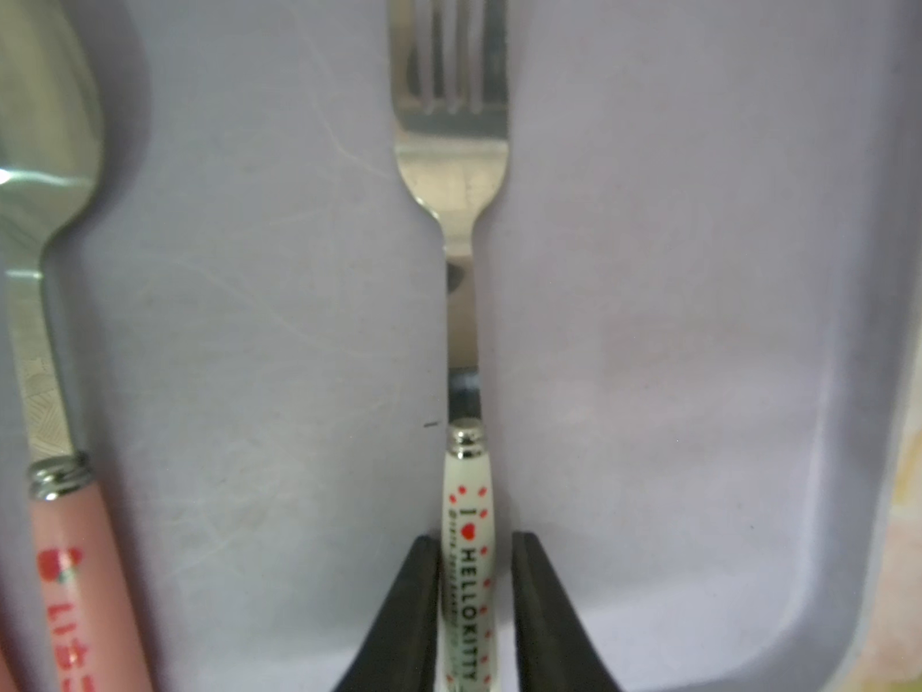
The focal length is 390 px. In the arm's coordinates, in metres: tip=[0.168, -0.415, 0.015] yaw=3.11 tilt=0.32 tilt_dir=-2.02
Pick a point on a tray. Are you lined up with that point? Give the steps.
Tray: at (677, 300)
Going straight down, the gripper lands at: (477, 557)
Error right in the picture ≈ 0.047 m
Error up in the picture ≈ 0.059 m
Picture right, in the arm's axes = (cos(yaw), sin(yaw)) = (cos(3.11), sin(3.11)) = (-1.000, 0.032)
Picture up, in the arm's axes = (-sin(yaw), cos(yaw)) = (-0.032, -1.000)
Move = error right × picture right + error up × picture up = 0.047 × (-1.000, 0.032) + 0.059 × (-0.032, -1.000) = (-0.049, -0.057) m
Goal = tip + move = (0.168, -0.415) + (-0.049, -0.057) = (0.119, -0.472) m
Length of the move = √((-0.049)² + (-0.057)²) = 0.075 m
Lined up (within 0.02 m)? 0.075 ≥ 0.02, so no
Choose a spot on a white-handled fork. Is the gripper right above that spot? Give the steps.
White-handled fork: at (463, 335)
Going straight down, the gripper lands at: (477, 557)
Error right in the picture ≈ -0.004 m
Error up in the picture ≈ 0.053 m
Picture right, in the arm's axes = (cos(yaw), sin(yaw)) = (cos(3.11), sin(3.11)) = (-1.000, 0.032)
Picture up, in the arm's axes = (-sin(yaw), cos(yaw)) = (-0.032, -1.000)
Move = error right × picture right + error up × picture up = -0.004 × (-1.000, 0.032) + 0.053 × (-0.032, -1.000) = (0.002, -0.053) m
Goal = tip + move = (0.168, -0.415) + (0.002, -0.053) = (0.170, -0.468) m
Length of the move = √(0.002² + (-0.053)²) = 0.053 m
Lined up (within 0.02 m)? 0.053 ≥ 0.02, so no
